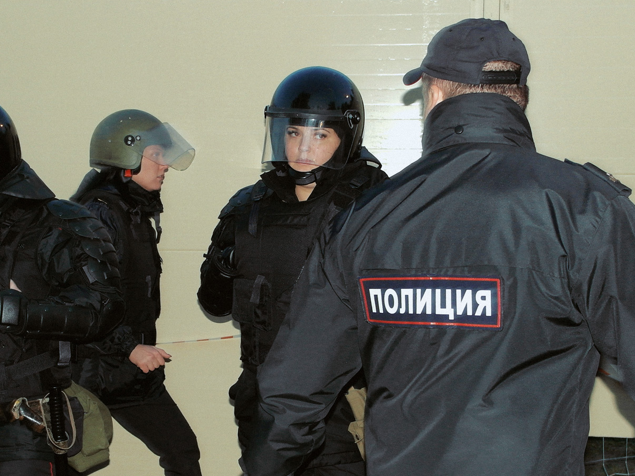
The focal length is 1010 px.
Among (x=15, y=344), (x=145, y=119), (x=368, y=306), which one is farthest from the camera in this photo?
(x=145, y=119)

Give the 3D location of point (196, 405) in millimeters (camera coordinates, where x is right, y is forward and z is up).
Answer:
(-650, 5342, -893)

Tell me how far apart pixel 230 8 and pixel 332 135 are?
1547 mm

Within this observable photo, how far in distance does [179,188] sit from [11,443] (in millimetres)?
2127

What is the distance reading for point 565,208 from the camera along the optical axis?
213 cm

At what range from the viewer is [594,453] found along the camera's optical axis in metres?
6.56

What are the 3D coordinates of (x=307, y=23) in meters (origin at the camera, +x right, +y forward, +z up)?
(-0.05, 5.08, 1.06)

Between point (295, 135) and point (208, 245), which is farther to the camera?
point (208, 245)

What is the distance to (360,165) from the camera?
12.5 ft

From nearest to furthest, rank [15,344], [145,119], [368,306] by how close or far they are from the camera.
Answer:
1. [368,306]
2. [15,344]
3. [145,119]

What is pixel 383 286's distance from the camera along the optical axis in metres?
2.27

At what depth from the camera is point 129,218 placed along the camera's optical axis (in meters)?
4.50

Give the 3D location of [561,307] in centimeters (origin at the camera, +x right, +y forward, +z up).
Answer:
(52, 214, -15)

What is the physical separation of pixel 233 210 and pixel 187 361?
1598 mm

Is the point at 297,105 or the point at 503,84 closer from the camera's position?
the point at 503,84

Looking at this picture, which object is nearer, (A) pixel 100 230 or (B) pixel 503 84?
(B) pixel 503 84

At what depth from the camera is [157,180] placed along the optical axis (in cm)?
472

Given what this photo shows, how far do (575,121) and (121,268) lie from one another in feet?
7.62

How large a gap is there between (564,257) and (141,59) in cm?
350

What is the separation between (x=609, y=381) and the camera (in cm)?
517

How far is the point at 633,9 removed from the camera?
16.2 ft

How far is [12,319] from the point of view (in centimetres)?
318

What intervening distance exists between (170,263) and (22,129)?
103 centimetres
